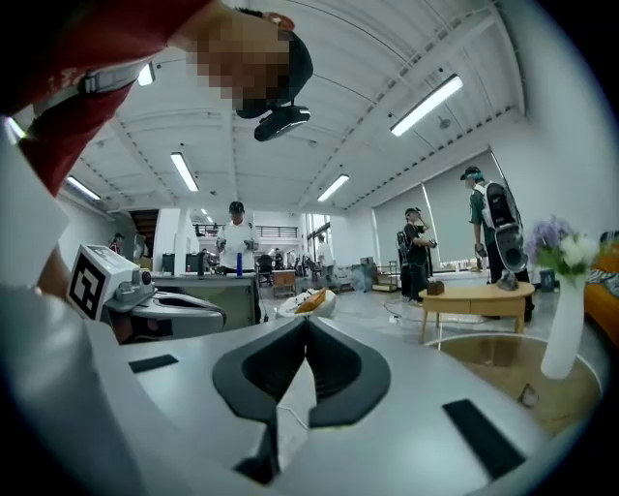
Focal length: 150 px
1. Work out which of the spot at pixel (285, 310) and the spot at pixel (269, 192) is closer to the camera.
the spot at pixel (285, 310)
2. The spot at pixel (437, 210) is how far from the camera in m?
2.54 m
3. Distance from the spot at pixel (423, 282) to the spot at pixel (252, 209) in m?
4.40 m
